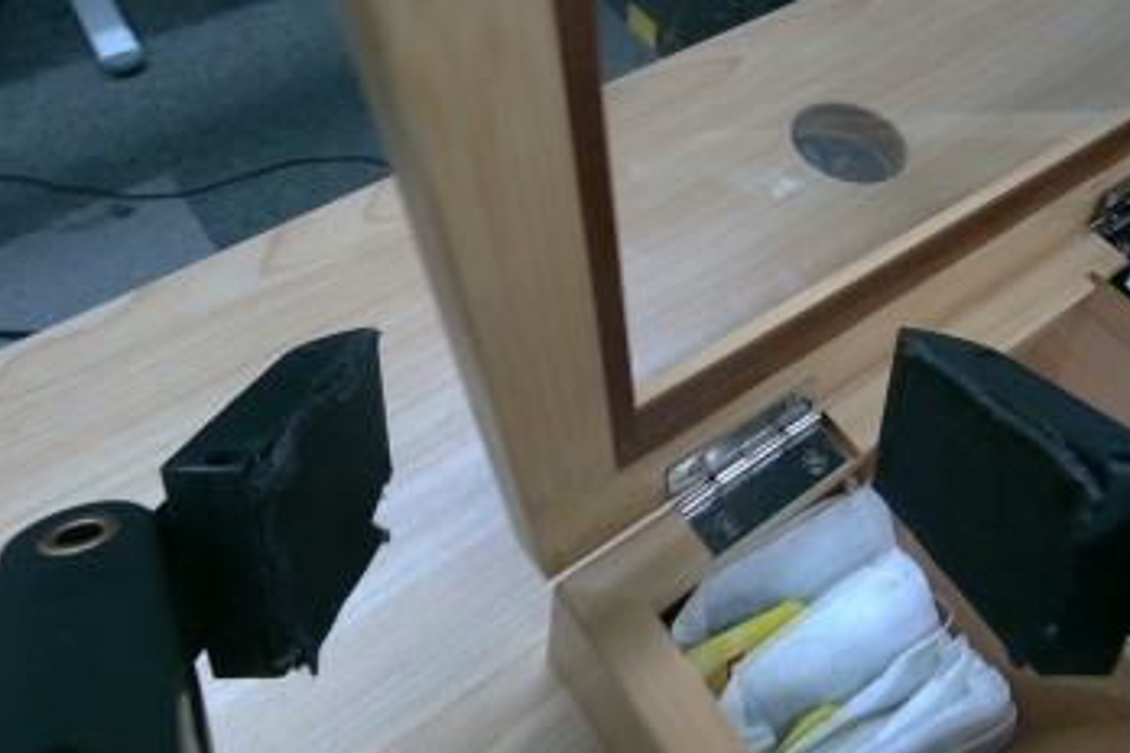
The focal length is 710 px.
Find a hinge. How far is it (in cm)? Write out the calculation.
Position in the image: (738, 478)
Endpoints: (728, 432), (781, 506)
Apparent span = √((781 - 728)² + (506 - 432)²) = 91 px
Actual span ≈ 1.8 cm
Depth = focal length · actual span / apparent span = 710 · 1.8 / 91 = 14.0 cm
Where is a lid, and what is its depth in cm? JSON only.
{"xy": [644, 316], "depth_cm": 24.7}
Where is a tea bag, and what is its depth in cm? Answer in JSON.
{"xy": [875, 618], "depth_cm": 15.0}
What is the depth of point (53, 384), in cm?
22.0
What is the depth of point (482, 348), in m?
0.09
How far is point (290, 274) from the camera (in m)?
0.25
